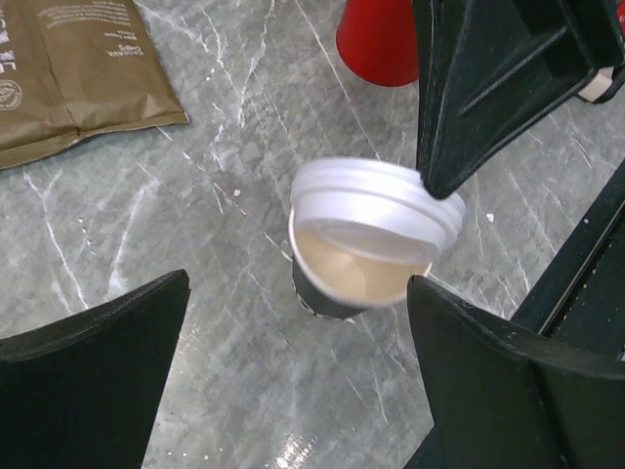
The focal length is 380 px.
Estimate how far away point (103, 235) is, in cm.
30.9
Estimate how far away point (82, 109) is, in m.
0.31
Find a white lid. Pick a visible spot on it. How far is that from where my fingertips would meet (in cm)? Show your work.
Where the fingertips would meet: at (296, 282), depth ≈ 14.9 cm
White lid: at (369, 207), depth ≈ 16.4 cm
Forward = object depth - fingertip depth = 16.4 - 14.9 = 1.5 cm
Right of the fingertips ≈ 3.1 cm
Down from the fingertips ≈ -3.0 cm
Distance = sqrt(forward^2 + right^2 + down^2) = sqrt(1.5^2 + 3.1^2 + (-3.0)^2) = 4.6 cm
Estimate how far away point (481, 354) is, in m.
0.08
